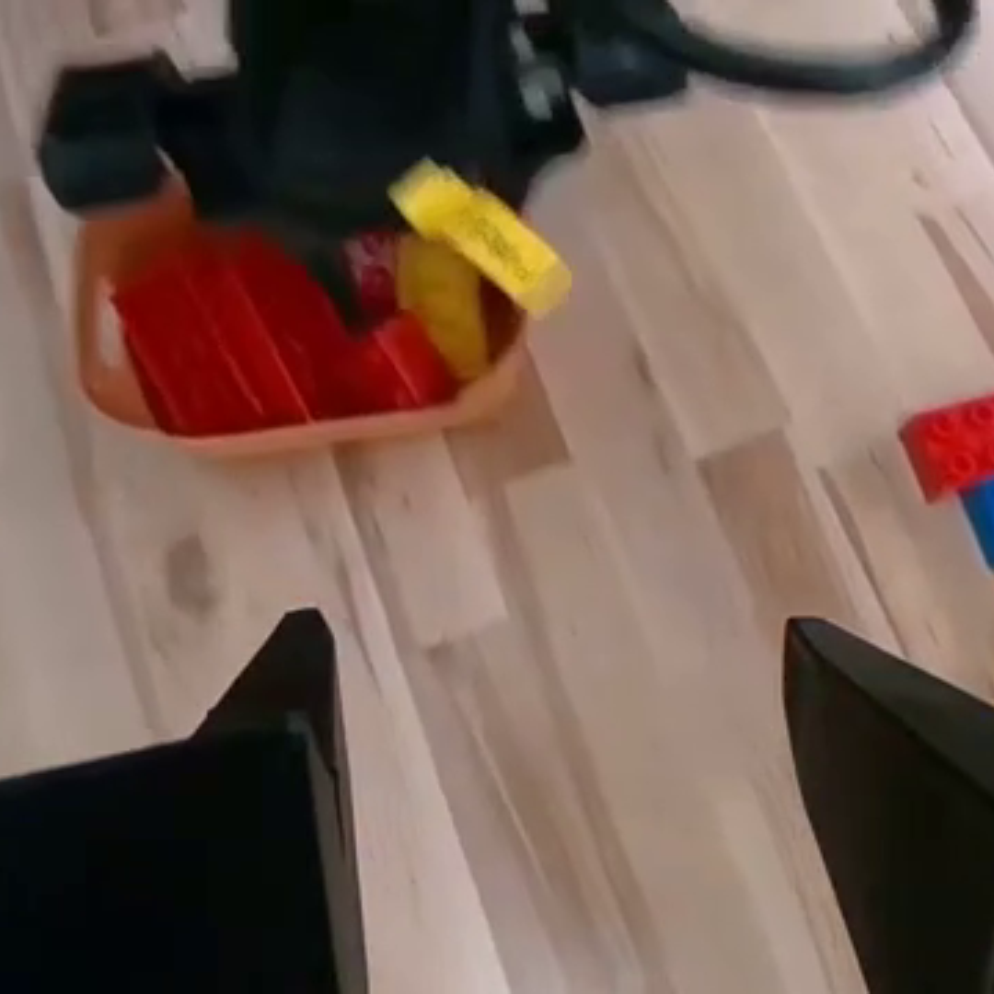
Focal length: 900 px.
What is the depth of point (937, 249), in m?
0.381
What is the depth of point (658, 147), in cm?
39.4
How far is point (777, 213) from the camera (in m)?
0.386
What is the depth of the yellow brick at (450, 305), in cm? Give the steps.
Physical span ≈ 2.8 cm
Edge pixels: (407, 312), (481, 301)
Span in pixels = √((481 − 407)² + (312 − 301)²) = 75 px
Distance = focal length × physical span / span in pixels = 900 × 2.8 / 75 = 33.6 cm
